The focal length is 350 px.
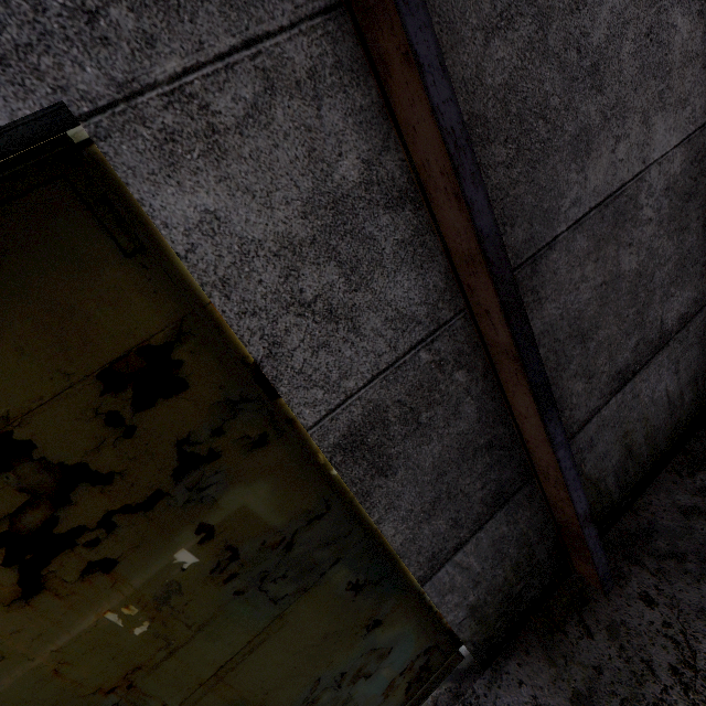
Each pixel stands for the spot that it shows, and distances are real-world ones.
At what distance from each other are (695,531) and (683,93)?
3.04 meters

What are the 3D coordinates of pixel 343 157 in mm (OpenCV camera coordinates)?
(-38, -785, 1416)

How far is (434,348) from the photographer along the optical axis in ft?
5.89

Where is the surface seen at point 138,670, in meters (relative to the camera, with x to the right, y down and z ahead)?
(-1.05, 1.55, 1.72)

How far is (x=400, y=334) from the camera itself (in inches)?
66.9

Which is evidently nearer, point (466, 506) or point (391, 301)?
point (391, 301)

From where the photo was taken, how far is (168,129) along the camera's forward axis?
3.82ft

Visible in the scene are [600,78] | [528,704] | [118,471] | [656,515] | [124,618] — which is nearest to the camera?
[118,471]

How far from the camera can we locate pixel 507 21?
5.24 feet

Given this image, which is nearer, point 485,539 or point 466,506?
point 466,506

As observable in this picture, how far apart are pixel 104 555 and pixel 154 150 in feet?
5.46

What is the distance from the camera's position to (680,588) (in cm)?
245

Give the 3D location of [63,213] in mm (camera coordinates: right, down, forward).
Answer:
(-1037, -500, 1264)

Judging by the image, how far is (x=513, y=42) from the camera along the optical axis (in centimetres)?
163

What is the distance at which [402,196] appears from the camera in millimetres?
1556

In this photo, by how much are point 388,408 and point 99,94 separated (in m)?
1.58

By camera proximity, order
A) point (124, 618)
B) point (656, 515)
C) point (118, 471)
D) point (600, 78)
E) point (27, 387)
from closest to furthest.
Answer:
point (27, 387) → point (118, 471) → point (124, 618) → point (600, 78) → point (656, 515)

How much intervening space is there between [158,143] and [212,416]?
42.6 inches

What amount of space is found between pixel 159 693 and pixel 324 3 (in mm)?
3160

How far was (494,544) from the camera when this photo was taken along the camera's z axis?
7.64ft

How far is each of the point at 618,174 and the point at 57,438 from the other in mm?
3160

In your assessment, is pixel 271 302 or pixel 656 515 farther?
pixel 656 515

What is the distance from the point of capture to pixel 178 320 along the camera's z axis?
4.87ft
